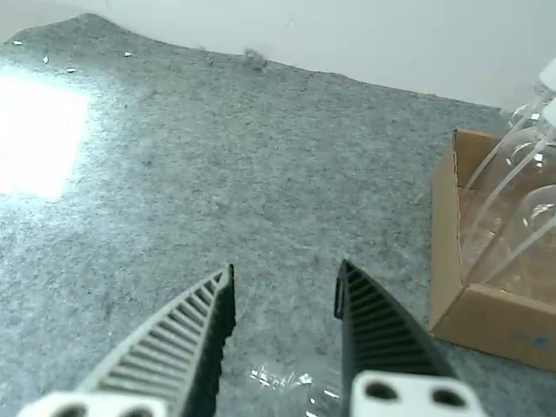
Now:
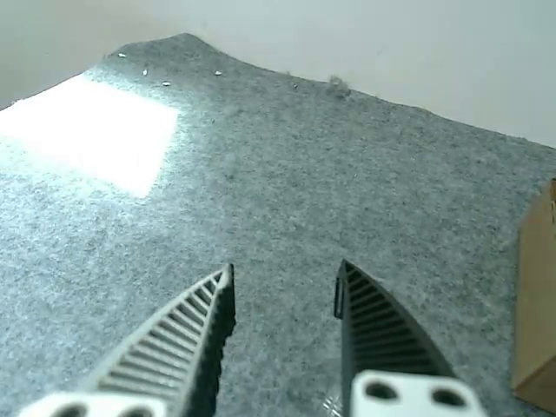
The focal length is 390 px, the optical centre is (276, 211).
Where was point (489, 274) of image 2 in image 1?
[406, 228]
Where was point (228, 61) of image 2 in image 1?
[138, 40]
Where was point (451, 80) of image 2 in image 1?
[362, 43]
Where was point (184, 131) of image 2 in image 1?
[95, 119]
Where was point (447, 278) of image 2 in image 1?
[368, 236]
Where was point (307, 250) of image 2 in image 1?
[232, 228]
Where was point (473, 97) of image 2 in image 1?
[384, 58]
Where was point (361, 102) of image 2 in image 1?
[279, 73]
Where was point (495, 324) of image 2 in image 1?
[413, 273]
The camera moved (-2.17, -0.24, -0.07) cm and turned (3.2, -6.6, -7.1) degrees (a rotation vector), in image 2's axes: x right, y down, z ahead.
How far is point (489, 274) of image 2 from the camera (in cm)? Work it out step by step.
In image 1: (406, 228)
Lens distortion: small
With the camera's turn undone = (406, 228) rotated by (-3.2, 6.6, 7.1) degrees = (454, 271)
Parallax in x = 454 - 489 = -35 px
Pixels from centre = 454 - 276 = 178 px
Depth = (focal length · move right - pixels from centre · move ahead) / parallax = (390 · (-2.17) - 178 · (-0.07)) / (-35) = (-846.3 - (-12.46)) / (-35) = -833.84 / (-35) = 23.8 cm
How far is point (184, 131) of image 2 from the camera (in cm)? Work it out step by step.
In image 1: (95, 119)
Lens distortion: small
With the camera's turn undone = (95, 119) rotated by (-3.2, 6.6, 7.1) degrees = (159, 127)
Parallax in x = 159 - 184 = -25 px
Pixels from centre = 159 - 276 = -117 px
Depth = (focal length · move right - pixels from centre · move ahead) / parallax = (390 · (-2.17) - (-117) · (-0.07)) / (-25) = (-846.3 - 8.19) / (-25) = -854.49 / (-25) = 34.2 cm
